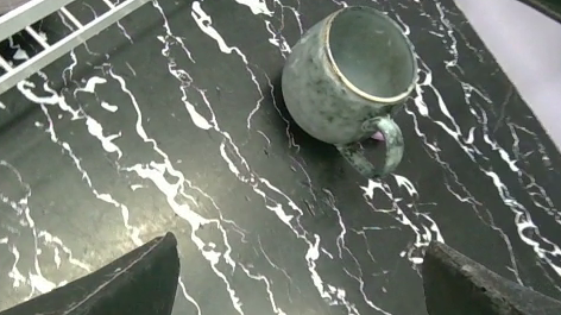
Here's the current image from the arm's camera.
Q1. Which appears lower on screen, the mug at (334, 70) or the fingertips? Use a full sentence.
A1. The fingertips are lower in the picture.

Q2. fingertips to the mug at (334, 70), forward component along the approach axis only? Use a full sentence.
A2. Only counting the approach direction, the mug at (334, 70) is forward of the fingertip plane by 188 mm.

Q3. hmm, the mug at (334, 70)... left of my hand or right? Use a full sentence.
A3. In the photo, the mug at (334, 70) is found to the right of the gripper.

